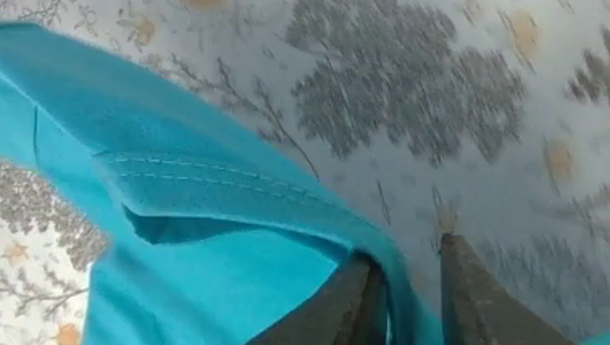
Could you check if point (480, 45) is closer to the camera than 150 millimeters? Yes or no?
no
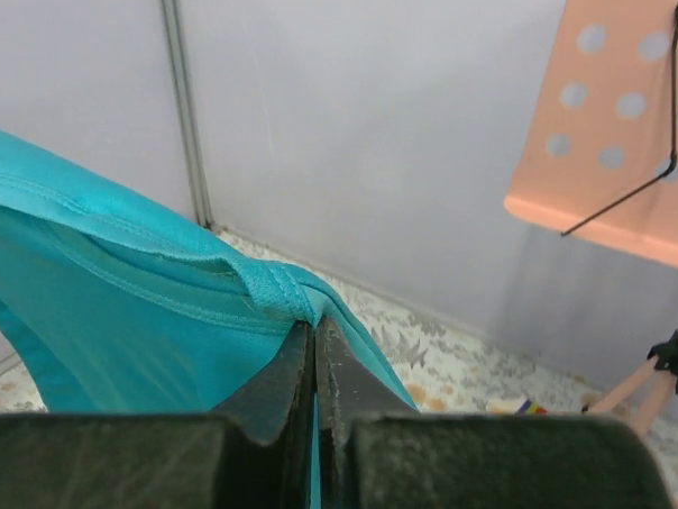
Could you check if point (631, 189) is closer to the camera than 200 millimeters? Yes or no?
no
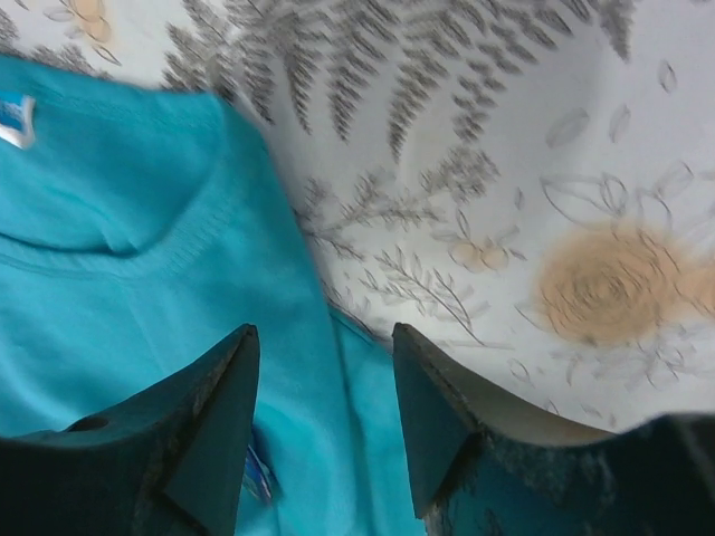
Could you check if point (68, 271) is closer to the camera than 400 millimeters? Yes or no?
yes
